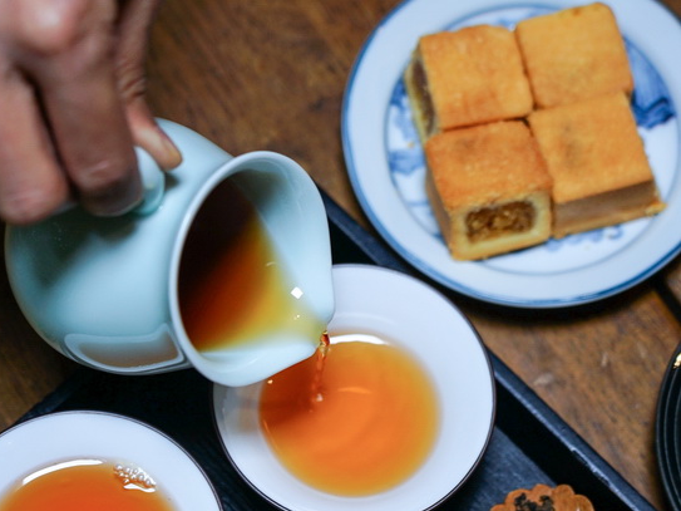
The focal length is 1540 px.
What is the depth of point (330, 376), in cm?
50.3
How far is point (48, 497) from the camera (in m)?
0.472
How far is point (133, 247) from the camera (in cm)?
38.7
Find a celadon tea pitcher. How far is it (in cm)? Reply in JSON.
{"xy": [186, 269], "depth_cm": 42.4}
